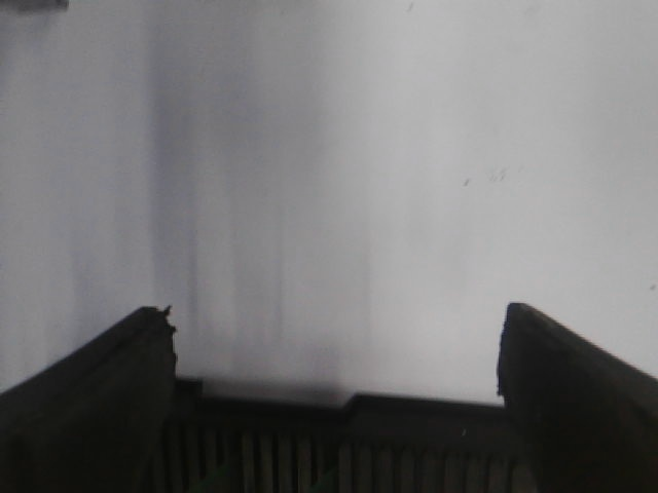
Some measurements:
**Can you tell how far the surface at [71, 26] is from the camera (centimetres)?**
28.5 centimetres

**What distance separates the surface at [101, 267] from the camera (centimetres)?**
29.0 centimetres

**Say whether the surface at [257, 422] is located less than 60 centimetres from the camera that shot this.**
yes

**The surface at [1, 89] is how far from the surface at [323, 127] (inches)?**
7.6 inches

